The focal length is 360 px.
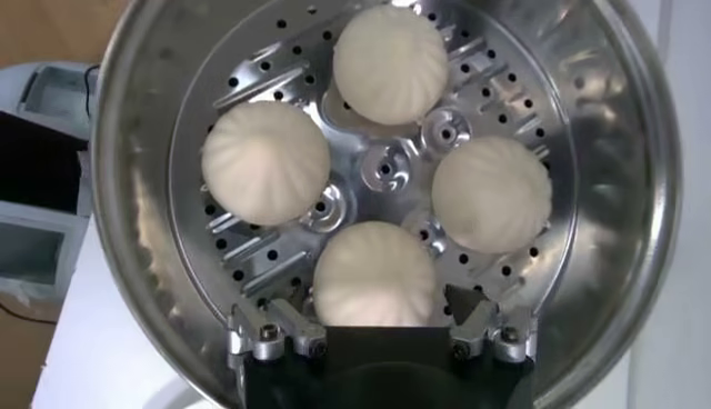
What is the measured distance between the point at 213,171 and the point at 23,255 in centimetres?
92.4

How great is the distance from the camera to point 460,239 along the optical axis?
0.23 metres

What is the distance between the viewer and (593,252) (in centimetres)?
21.5

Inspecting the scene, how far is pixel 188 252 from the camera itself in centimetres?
22.7

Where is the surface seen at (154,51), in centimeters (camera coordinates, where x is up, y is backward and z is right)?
(8.3, -19.4, -11.0)

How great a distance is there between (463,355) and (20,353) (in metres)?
1.28

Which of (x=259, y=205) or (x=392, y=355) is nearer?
(x=392, y=355)

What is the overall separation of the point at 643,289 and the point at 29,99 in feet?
4.00

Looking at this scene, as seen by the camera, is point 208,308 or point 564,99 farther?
point 564,99

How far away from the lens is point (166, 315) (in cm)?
17.1

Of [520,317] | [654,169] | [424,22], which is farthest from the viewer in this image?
[424,22]

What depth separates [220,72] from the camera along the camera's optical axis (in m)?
0.25

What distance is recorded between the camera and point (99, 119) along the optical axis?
17.2 centimetres

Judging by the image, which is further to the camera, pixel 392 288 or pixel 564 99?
pixel 564 99

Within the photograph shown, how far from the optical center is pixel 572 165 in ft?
0.83

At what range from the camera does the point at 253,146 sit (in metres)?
0.19

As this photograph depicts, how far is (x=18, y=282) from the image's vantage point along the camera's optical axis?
2.680 feet

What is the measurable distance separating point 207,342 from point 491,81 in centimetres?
25.7

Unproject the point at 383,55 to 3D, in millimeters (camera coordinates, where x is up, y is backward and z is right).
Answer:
(90, -216, 14)

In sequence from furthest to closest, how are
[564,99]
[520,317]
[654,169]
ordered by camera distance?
[564,99], [654,169], [520,317]

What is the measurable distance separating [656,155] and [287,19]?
243 mm

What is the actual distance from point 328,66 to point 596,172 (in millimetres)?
190

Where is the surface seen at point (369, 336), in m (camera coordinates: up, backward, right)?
(-0.057, -0.159, 0.004)
